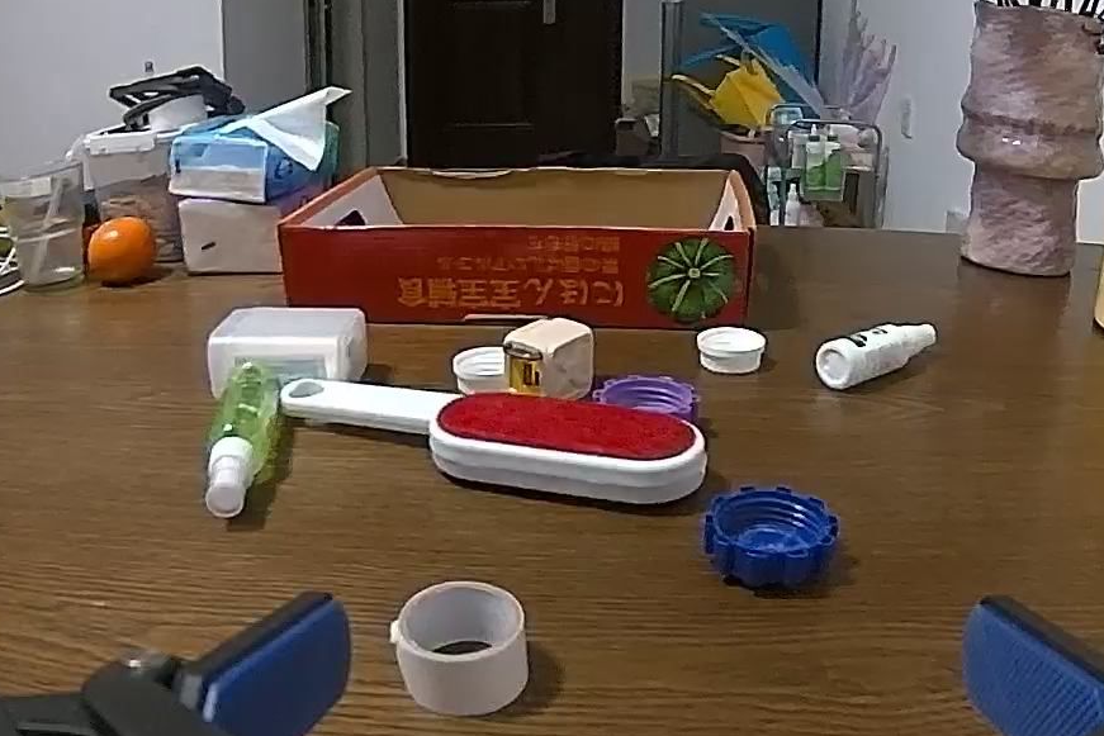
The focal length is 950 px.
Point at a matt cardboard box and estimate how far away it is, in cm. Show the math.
Pixel: (407, 246)
Edges: (279, 244), (752, 249)
Span in pixels = √((752 − 279)² + (249 − 244)²) = 473 px
Physical span ≈ 32.0 cm
Distance = focal length × physical span ÷ span in pixels = 950 × 32.0 ÷ 473 = 64.3 cm
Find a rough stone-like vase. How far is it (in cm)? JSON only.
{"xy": [1034, 62], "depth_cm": 71.2}
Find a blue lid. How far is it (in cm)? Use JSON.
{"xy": [767, 537], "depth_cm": 38.0}
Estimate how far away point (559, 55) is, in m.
4.735
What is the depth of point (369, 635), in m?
0.326
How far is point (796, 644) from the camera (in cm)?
33.2
